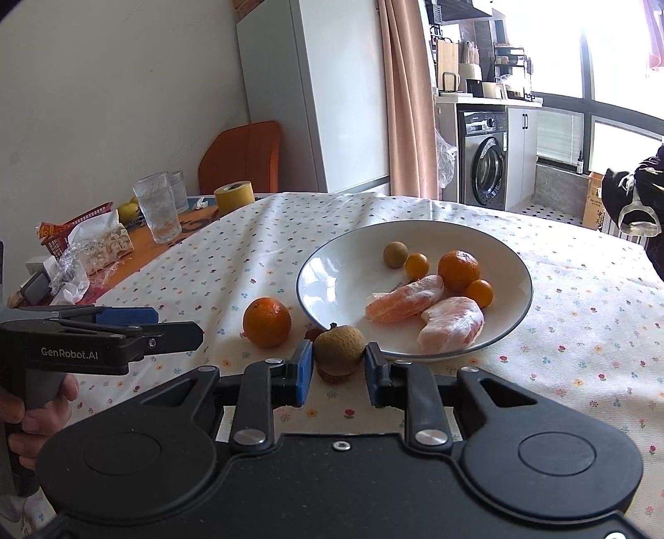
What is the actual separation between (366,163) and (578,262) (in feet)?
3.211

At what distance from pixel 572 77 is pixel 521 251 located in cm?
264.3

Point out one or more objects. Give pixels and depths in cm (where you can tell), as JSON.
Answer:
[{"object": "tabletop", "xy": [581, 332], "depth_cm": 21.1}, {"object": "mandarin", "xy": [459, 270], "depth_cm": 26.3}, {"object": "white bowl", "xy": [332, 278], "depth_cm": 30.4}, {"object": "longan", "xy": [339, 350], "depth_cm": 12.7}, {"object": "dark red lychee", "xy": [313, 333]}]

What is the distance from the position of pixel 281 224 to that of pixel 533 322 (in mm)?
396

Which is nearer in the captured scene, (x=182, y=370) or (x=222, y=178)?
(x=182, y=370)

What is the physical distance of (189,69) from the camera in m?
1.038

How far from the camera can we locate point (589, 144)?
1.764 meters

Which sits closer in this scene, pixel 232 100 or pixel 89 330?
pixel 89 330

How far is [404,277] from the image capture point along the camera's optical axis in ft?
1.031

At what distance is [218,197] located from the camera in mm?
579

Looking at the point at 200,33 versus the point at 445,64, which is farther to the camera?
the point at 445,64

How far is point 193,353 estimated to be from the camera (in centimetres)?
25.8

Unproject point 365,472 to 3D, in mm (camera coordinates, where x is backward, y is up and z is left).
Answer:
(-48, -36, -4)

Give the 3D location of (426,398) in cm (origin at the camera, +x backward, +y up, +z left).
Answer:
(-7.2, -3.2, -2.2)

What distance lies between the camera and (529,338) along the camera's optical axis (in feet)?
0.727

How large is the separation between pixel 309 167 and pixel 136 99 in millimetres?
849

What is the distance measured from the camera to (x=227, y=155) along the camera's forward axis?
121.0cm

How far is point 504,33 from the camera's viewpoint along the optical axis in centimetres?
183.6
